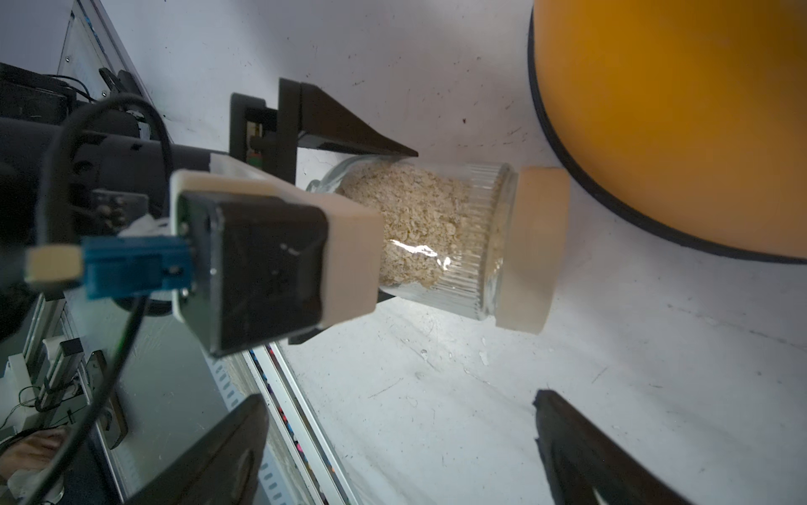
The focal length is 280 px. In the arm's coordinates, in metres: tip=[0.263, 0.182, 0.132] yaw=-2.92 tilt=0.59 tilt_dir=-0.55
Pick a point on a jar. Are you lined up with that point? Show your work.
Jar: pixel (444, 205)
Spot straight below the gripper: (472, 312)
Gap right in the image: about -0.002 m
Gap up in the image: about 0.067 m
Image right, in the arm's axes = (cos(yaw), sin(yaw)) = (cos(-2.92), sin(-2.92)) = (-0.976, -0.220)
Image up, in the arm's axes = (-sin(yaw), cos(yaw)) = (0.220, -0.976)
Move = gap right * image right + gap up * image up = -0.002 * (-0.976, -0.220) + 0.067 * (0.220, -0.976) = (0.017, -0.065) m
Target = tip + move = (0.263, 0.182) + (0.017, -0.065) = (0.280, 0.117) m
Length of the move = sqrt(0.017^2 + (-0.065)^2) = 0.067 m
Lined up (within 0.02 m)? 0.067 >= 0.02, so no
